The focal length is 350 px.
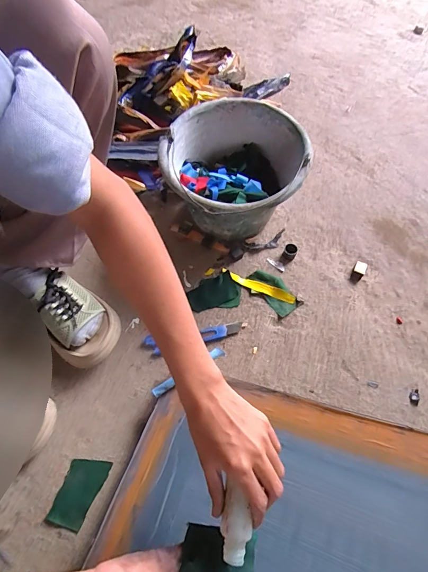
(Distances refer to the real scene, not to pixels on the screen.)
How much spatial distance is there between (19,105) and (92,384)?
17.09 inches

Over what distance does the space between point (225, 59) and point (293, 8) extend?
418 millimetres

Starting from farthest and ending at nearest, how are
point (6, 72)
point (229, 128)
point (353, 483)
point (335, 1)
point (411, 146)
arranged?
point (335, 1)
point (411, 146)
point (229, 128)
point (353, 483)
point (6, 72)

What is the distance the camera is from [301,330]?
604mm

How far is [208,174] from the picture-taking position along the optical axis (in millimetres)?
639

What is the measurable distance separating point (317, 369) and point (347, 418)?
0.151m

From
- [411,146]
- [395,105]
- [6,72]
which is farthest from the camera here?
[395,105]

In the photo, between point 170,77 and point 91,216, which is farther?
point 170,77

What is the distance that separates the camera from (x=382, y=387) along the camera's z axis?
0.560 m

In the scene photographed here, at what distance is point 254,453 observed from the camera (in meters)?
0.320

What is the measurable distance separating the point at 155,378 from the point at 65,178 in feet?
1.246

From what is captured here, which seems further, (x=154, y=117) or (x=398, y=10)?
(x=398, y=10)

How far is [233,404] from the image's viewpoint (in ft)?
1.155

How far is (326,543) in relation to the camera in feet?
1.197

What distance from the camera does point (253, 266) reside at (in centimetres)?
65.9

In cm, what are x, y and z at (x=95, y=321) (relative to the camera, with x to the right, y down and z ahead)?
(-18.7, 5.6, 55.0)

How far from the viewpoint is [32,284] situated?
0.525 meters

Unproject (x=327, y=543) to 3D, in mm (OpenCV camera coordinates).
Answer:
(118, 268, 365)

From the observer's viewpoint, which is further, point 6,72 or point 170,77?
point 170,77

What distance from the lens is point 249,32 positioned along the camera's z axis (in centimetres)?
103.0

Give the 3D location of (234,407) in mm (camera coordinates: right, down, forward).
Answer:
(21, 121, 350)

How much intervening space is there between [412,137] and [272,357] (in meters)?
0.664

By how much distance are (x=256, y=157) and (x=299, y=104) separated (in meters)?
0.318
